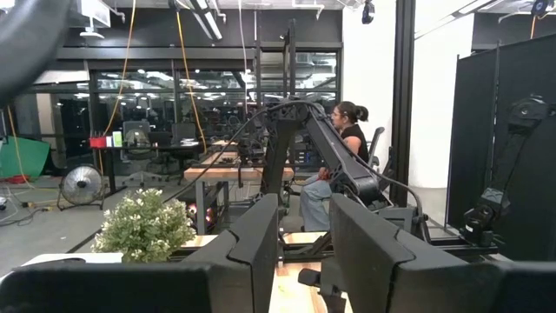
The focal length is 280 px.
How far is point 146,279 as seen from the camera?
0.035m

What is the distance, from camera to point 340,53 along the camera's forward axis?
172.05 inches

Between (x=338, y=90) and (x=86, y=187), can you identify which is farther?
(x=338, y=90)

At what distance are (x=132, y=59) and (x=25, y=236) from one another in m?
2.650

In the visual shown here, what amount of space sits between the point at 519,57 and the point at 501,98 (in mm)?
297

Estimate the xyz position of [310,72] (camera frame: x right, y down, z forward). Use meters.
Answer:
(0.486, -1.374, 4.459)

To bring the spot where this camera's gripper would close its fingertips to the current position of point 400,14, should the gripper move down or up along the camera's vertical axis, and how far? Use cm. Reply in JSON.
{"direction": "up", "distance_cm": 35.6}

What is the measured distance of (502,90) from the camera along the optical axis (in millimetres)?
2123

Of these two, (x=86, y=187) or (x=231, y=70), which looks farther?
(x=231, y=70)

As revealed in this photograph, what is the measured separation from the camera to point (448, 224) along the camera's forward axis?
9.062 feet

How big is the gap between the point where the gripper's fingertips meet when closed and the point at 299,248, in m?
0.700

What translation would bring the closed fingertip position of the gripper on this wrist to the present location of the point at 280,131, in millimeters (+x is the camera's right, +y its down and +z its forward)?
(-10, -77, 479)

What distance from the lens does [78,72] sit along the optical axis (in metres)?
4.144

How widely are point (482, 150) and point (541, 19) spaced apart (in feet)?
8.707

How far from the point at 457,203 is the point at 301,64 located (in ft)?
9.776

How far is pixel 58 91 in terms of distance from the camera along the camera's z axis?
4144 mm

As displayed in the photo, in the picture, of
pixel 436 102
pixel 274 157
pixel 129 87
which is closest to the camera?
pixel 274 157

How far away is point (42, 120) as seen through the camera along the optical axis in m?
4.150

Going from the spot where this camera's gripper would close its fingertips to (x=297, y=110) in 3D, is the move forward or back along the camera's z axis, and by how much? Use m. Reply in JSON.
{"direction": "forward", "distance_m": 0.470}

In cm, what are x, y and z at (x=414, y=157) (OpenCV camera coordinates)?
(173.3, -2.0, 360.1)

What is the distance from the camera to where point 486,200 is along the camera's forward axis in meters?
0.730

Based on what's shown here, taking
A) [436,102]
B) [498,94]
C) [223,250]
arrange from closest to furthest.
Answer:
[223,250] → [498,94] → [436,102]

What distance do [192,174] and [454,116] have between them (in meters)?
2.425

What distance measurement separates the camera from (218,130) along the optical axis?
435.3cm

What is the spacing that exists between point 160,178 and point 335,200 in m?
4.478

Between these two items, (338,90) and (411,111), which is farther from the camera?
(338,90)

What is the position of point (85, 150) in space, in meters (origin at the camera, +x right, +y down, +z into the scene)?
(-2.974, -0.130, 4.267)
